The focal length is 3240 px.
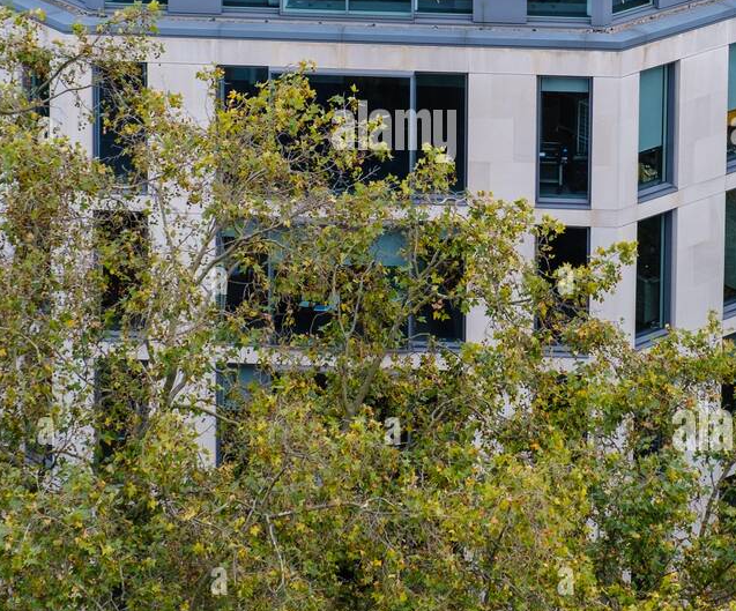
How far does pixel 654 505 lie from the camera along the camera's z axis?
57.3m

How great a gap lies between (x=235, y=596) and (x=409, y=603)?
2782 mm

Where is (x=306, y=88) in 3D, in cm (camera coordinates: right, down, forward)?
(-114, -404, 6031)

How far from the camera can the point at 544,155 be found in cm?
7208

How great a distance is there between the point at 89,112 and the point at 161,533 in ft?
49.3

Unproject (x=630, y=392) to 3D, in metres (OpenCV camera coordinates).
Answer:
(4.75, 1.57, 58.75)

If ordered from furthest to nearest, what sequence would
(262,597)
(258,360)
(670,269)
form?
(670,269) > (258,360) > (262,597)

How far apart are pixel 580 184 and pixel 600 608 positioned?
71.0ft

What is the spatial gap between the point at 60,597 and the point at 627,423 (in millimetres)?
14981

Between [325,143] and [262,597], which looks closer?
[262,597]

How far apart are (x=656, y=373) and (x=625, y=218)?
541 inches

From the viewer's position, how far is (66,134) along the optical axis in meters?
69.8

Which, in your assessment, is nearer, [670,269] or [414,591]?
[414,591]

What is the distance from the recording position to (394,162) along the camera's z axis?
71.9m

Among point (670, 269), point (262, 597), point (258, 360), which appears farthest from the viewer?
point (670, 269)

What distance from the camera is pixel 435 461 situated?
185 feet

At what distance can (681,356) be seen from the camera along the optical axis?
6103 centimetres

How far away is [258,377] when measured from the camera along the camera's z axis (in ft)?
212

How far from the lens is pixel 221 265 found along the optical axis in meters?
61.4

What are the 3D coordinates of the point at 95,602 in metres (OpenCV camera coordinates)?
(-4.31, 4.69, 51.50)

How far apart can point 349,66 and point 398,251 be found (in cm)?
893

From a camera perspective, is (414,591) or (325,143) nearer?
(414,591)

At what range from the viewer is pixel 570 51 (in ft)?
233
